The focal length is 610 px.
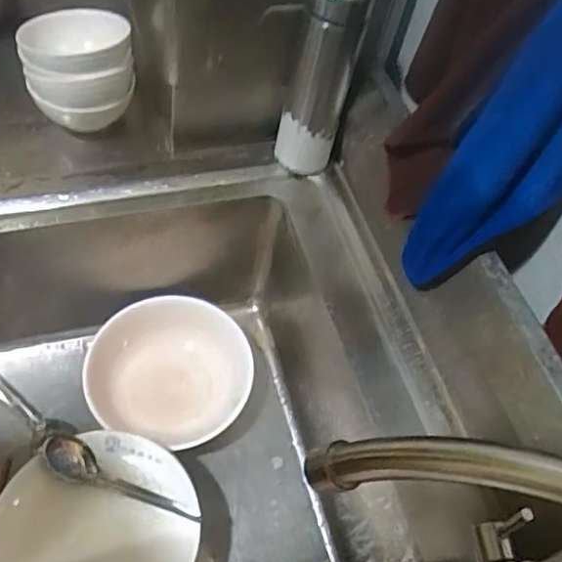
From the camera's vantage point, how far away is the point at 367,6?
1.813ft

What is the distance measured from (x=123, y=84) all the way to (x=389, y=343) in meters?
0.395

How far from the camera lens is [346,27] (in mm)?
560

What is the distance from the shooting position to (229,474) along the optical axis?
72.0 centimetres

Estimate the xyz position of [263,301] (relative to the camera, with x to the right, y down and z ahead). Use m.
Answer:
(-0.024, 0.028, 0.825)

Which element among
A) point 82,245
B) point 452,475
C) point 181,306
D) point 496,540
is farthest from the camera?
point 181,306

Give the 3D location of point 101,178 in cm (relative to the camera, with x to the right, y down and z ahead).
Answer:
(-20.1, -11.5, 67.5)

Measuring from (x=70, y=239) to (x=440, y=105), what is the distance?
16.10 inches

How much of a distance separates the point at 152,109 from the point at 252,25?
15.7cm

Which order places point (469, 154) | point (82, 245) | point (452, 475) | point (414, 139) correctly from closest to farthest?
point (452, 475) < point (469, 154) < point (414, 139) < point (82, 245)

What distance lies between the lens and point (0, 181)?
66.3 cm

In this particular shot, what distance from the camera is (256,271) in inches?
31.27

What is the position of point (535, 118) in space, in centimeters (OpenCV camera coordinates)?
(17.8, -11.4, 42.8)

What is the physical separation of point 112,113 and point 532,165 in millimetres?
455

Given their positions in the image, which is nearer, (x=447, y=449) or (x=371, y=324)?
(x=447, y=449)

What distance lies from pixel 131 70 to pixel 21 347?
374mm

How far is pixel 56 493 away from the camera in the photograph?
0.609 meters

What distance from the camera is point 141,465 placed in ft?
2.084

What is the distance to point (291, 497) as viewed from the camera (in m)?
0.713

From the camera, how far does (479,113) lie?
17.55 inches

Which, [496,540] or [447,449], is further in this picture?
[496,540]

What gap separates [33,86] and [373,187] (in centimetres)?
38.2
